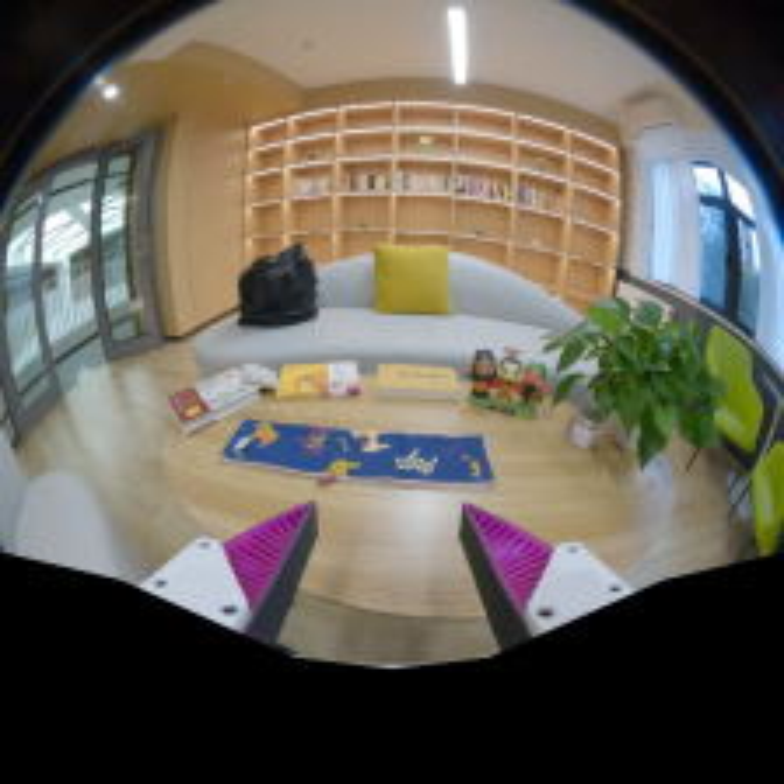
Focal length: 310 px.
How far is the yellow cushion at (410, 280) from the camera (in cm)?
159.0
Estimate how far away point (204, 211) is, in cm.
200.6
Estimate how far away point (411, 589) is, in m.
0.32
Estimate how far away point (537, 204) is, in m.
2.35
